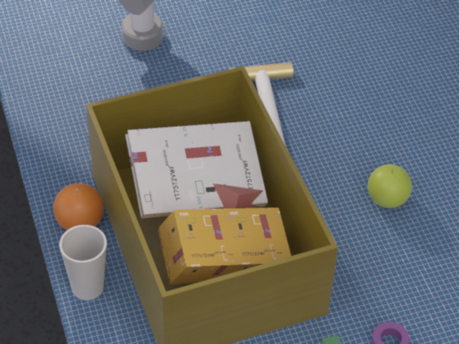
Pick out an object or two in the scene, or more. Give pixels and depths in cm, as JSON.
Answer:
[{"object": "book", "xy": [192, 165], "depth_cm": 193.2}, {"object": "cup", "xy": [84, 249], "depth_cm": 191.8}]

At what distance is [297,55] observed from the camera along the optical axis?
7.487 ft

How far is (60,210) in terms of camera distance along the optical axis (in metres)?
1.970

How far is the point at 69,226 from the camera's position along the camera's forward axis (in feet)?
6.483

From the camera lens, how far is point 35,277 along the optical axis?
2.991 meters

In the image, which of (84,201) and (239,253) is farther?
(84,201)

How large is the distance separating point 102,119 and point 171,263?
29.0 centimetres

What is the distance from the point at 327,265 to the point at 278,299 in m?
0.088

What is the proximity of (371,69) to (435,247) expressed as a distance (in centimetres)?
39.9

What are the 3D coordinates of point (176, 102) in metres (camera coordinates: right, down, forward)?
(-0.085, -0.110, 2.021)

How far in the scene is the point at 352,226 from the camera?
203.5 cm

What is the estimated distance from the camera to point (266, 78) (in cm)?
220.9

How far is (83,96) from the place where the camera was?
7.233 feet

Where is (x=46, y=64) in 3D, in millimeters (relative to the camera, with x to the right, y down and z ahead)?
(-324, -191, 2253)

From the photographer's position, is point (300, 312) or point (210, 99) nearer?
point (300, 312)

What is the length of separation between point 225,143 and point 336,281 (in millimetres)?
273

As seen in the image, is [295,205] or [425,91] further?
[425,91]

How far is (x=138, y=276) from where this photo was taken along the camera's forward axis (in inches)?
74.39
